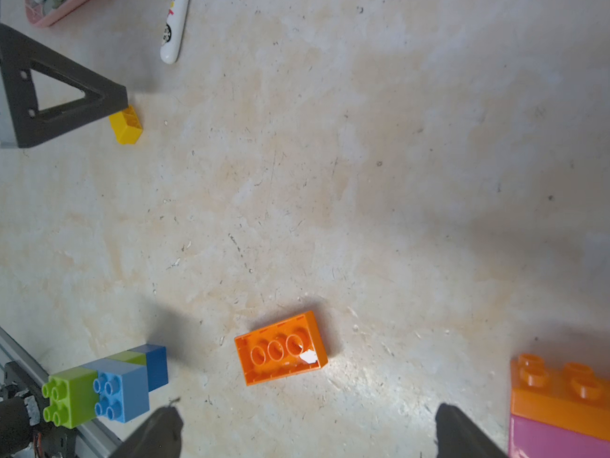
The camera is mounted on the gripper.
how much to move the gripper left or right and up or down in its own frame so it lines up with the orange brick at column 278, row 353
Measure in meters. It's 0.021 meters to the left and 0.071 meters down.
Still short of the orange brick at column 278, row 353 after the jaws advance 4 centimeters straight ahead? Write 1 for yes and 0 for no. 1
